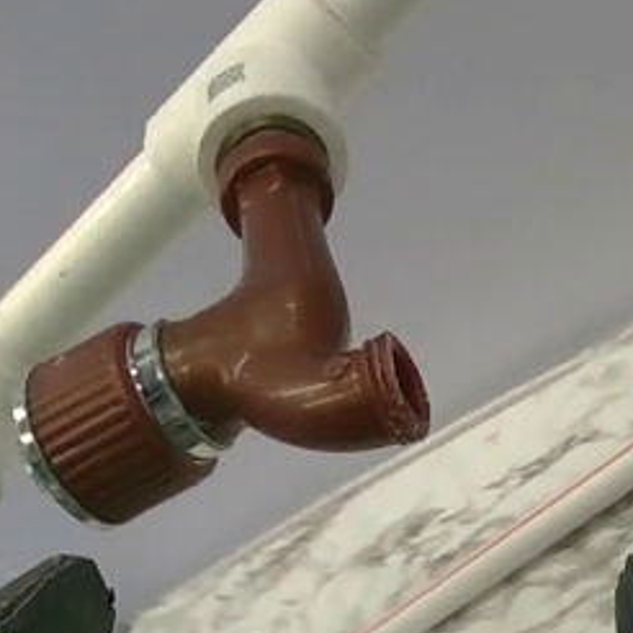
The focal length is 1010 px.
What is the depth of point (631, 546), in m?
0.616
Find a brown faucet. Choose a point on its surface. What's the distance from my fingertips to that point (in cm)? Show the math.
Where the fingertips would meet: pixel (356, 585), depth ~ 14.9 cm
Brown faucet: pixel (135, 412), depth ~ 19.0 cm
Forward = object depth - fingertip depth = 19.0 - 14.9 = 4.1 cm
Right of the fingertips ~ -4.3 cm
Down from the fingertips ~ -2.7 cm
Straight-line distance = sqrt(forward**2 + right**2 + down**2) = sqrt(4.1**2 + (-4.3)**2 + (-2.7)**2) = 6.5 cm
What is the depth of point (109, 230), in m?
0.286
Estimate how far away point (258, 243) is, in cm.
21.1
